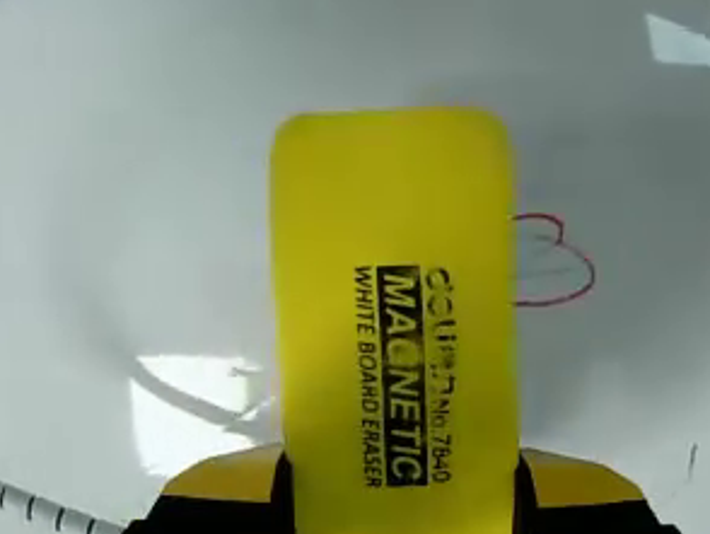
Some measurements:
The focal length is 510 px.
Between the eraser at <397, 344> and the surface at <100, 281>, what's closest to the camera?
The eraser at <397, 344>.
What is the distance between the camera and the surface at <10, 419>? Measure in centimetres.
18.6 centimetres.
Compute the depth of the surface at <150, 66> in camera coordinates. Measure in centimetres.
17.9 centimetres.
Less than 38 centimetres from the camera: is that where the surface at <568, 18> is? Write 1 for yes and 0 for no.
1
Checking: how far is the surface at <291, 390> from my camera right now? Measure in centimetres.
9.2 centimetres.
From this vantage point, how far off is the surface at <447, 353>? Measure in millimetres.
90 millimetres.
